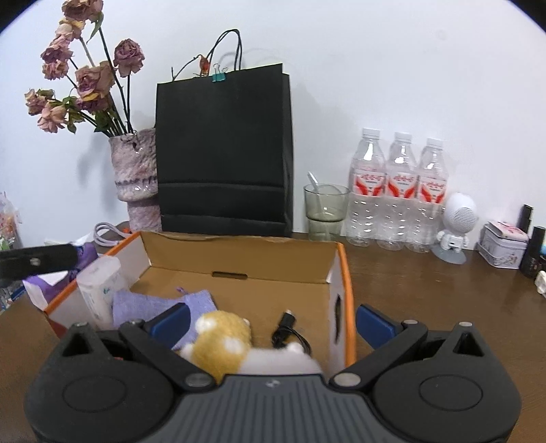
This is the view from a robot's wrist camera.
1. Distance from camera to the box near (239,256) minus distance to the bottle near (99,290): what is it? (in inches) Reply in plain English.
The box near (239,256) sits 5.1 inches further back.
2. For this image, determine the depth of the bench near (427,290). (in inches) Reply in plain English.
Somewhere near 13.6 inches.
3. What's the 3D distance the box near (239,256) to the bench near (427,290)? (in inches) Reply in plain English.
11.8 inches
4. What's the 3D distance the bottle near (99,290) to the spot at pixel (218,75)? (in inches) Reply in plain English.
Straight line: 14.7 inches.
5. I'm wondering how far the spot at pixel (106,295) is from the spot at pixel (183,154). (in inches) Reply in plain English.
I get 11.0 inches.
